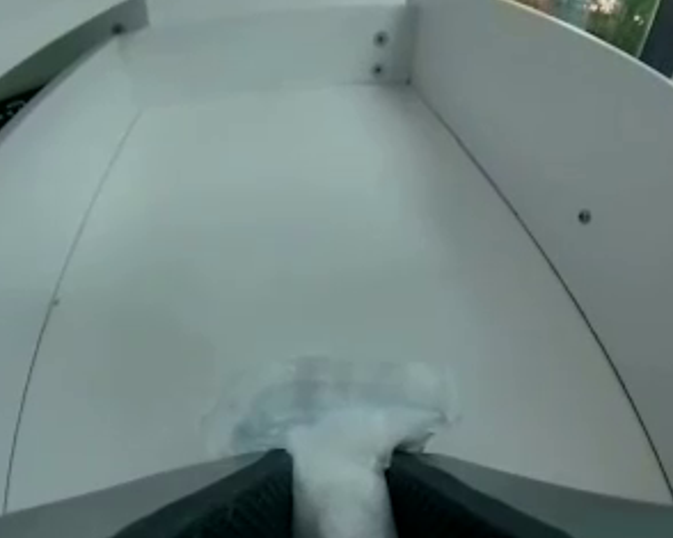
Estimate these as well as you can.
Pixel (367, 257) — depth?
Answer: About 18.4 cm.
From where this photo was taken, how far away is pixel (623, 321)?
Answer: Depth: 13.4 cm.
Which one is closer to the lens, pixel (310, 502) or pixel (65, 19), in this image?
Answer: Pixel (310, 502) is closer to the camera.
How far away does pixel (507, 303) sit from the point where this was shot?
Answer: About 16.6 cm from the camera.
For this image, is pixel (65, 291) less than 8 cm away from the camera?
Answer: No.
How far does pixel (30, 262) lie from the point of view of this shot?
Answer: That's 14.6 cm.
